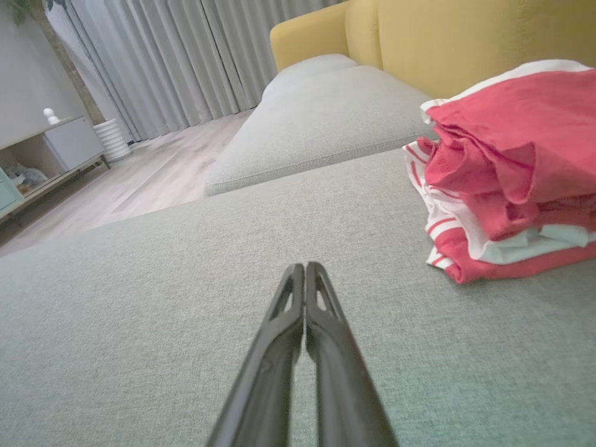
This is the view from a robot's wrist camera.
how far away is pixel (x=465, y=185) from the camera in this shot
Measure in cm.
18.5 centimetres.
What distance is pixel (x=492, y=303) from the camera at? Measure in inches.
6.6 inches.
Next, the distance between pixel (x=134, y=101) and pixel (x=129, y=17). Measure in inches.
31.8 inches.
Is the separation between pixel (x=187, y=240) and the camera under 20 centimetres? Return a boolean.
False
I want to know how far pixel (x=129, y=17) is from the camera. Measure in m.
3.203 metres.
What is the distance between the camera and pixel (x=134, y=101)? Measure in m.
3.581 metres.
